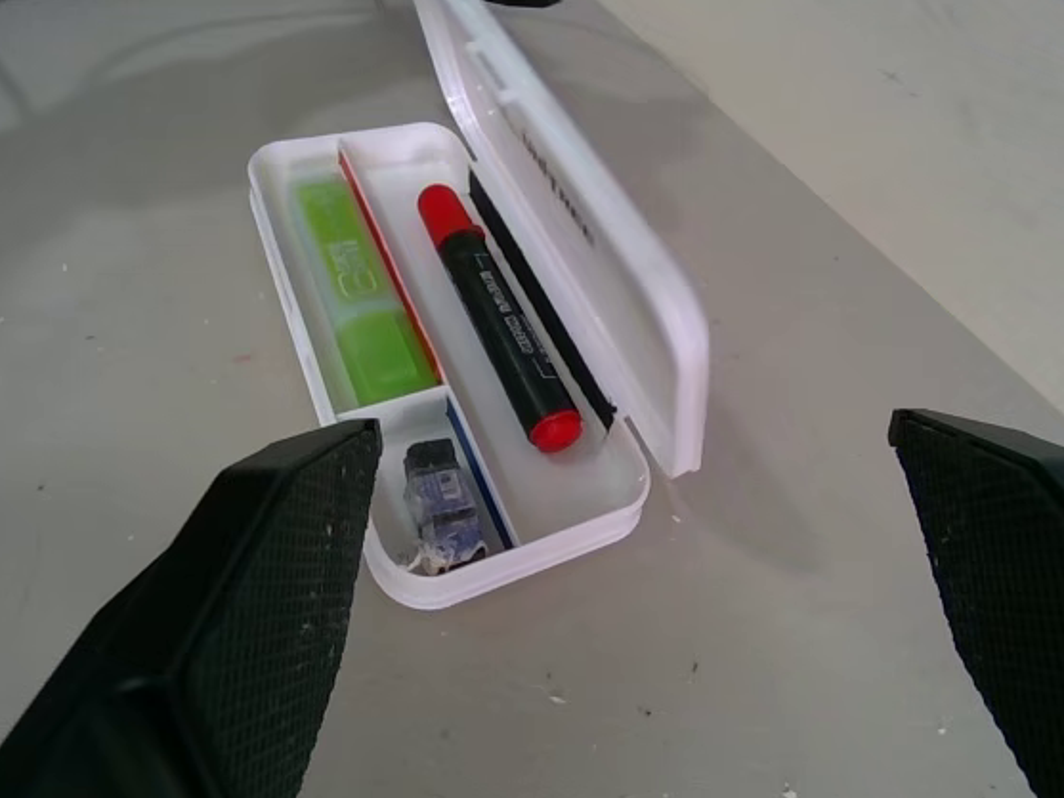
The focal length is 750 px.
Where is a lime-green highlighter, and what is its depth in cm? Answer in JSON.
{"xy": [381, 348], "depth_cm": 23.9}
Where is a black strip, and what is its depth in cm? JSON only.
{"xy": [495, 224], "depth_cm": 28.8}
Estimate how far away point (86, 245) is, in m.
0.261
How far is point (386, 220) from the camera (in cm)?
29.7
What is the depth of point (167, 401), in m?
0.229
